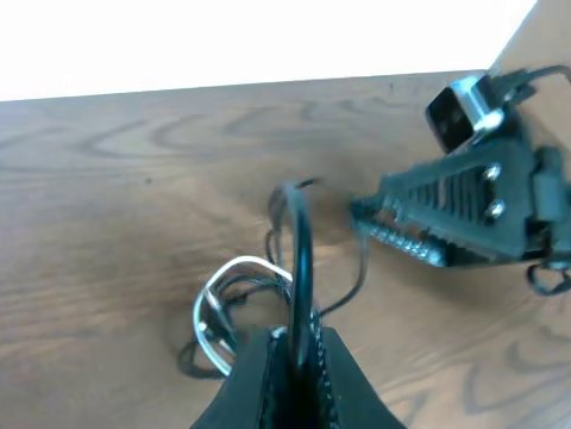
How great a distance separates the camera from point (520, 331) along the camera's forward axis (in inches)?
19.41

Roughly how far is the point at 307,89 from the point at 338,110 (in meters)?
0.068

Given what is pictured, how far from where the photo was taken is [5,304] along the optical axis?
1.226 feet

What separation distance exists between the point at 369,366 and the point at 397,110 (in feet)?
1.601

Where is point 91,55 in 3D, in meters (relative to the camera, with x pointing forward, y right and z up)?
(0.520, -0.260, 0.212)

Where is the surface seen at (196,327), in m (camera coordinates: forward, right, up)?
(0.391, -0.089, -0.113)

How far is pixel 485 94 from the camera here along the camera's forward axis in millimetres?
256

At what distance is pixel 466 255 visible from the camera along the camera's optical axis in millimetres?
247

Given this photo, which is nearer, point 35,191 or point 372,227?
point 372,227

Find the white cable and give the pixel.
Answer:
[196, 315]

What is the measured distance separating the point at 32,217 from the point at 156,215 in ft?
0.424

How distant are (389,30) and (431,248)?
0.571 metres

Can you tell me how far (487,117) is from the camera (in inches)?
9.89

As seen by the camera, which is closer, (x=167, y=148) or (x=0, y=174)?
(x=0, y=174)

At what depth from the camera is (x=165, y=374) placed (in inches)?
14.58

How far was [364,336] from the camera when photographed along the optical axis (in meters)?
0.439

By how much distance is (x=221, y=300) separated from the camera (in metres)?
0.423

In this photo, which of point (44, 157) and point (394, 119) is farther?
point (394, 119)
